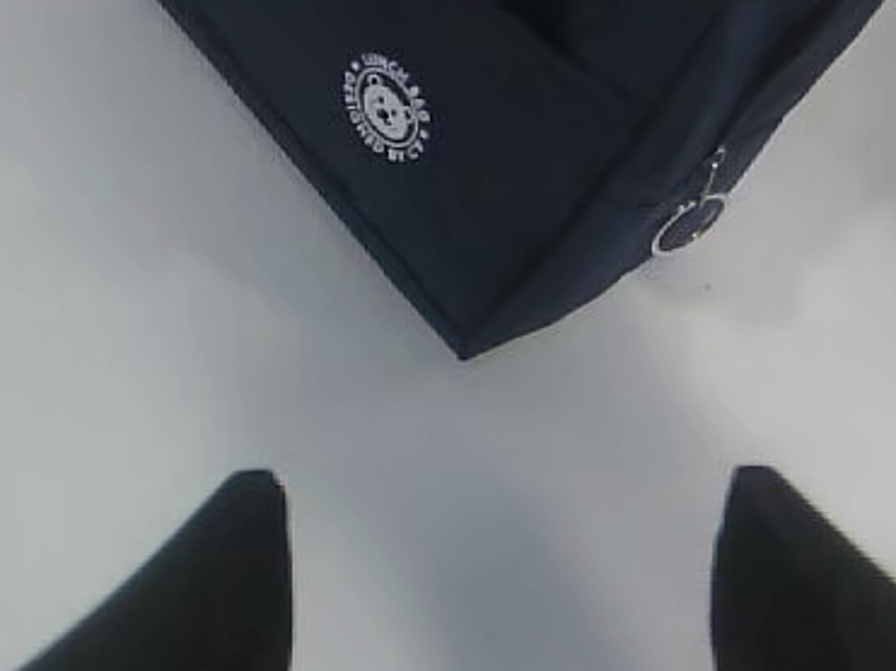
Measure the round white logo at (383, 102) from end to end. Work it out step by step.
Physical size ≈ 3.4 cm
Endpoints: (360, 55), (413, 161)
Size in pixels = √((413 - 360)² + (161 - 55)²) = 119 px
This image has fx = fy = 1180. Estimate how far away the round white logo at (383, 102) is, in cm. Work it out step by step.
Depth = focal length × physical size / size in pixels = 1180 × 3.4 / 119 = 33.7 cm
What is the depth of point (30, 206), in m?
0.37
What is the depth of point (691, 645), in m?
0.37
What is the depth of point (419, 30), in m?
0.32
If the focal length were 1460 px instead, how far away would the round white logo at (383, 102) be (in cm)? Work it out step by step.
Depth = focal length × physical size / size in pixels = 1460 × 3.4 / 119 = 41.7 cm
